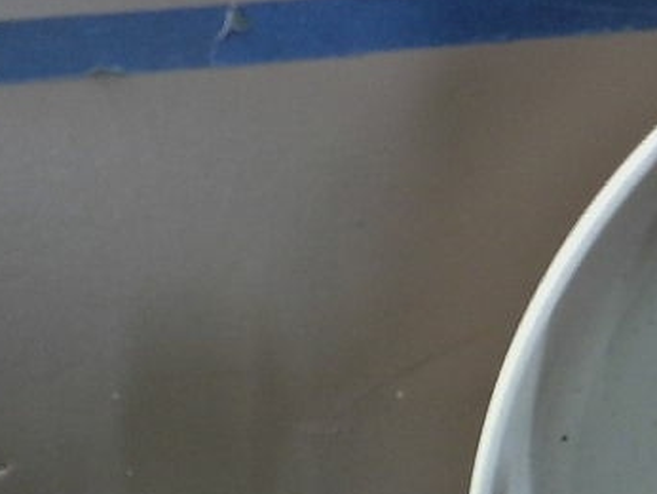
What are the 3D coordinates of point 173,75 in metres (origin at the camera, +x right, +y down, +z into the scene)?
(-0.026, -0.029, 0.147)

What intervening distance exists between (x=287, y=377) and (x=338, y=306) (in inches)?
0.64

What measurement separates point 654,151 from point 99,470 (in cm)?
11.2

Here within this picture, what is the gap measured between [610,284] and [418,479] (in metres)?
0.052

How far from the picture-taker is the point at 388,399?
0.164 m

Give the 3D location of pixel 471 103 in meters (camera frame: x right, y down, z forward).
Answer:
(0.025, -0.025, 0.153)

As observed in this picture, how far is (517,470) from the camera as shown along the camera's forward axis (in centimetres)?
15.6

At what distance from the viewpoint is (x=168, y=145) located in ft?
0.490

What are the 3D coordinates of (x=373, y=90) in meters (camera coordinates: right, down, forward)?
(0.008, -0.027, 0.151)

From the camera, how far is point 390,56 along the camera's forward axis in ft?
0.491

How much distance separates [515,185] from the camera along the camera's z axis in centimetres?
15.7

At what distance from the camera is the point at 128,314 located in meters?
0.156

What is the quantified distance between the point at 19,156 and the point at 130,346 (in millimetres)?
38

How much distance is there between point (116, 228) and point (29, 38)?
3.4cm

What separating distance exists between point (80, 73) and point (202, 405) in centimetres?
6.2

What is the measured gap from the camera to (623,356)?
16.0 cm

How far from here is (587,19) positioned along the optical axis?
0.151m

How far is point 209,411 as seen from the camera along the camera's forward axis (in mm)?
161
